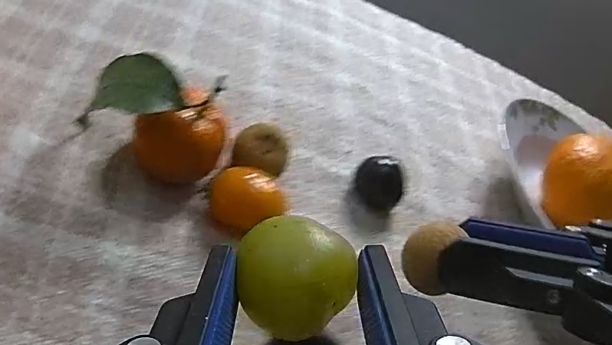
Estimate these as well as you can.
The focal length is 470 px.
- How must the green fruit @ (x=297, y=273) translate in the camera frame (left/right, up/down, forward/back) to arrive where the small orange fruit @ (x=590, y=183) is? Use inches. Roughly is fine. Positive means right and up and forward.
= [+7, +0, +5]
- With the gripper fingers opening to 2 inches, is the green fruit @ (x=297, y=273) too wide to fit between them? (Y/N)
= N
